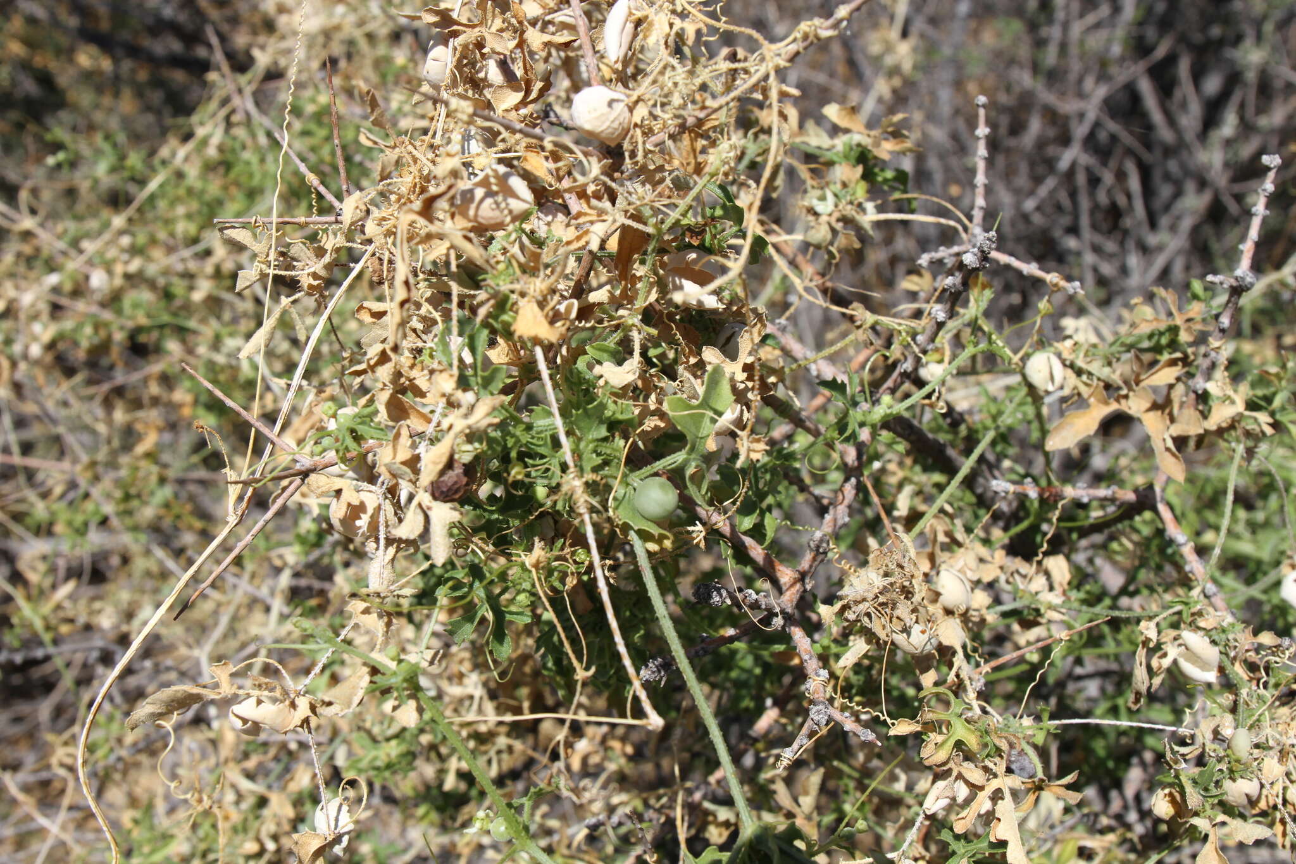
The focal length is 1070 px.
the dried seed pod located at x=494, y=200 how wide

Best guess: 21 millimetres.

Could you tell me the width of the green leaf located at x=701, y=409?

Somewhere near 20 millimetres.

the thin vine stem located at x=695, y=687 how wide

About 4 millimetres, judging by the image.

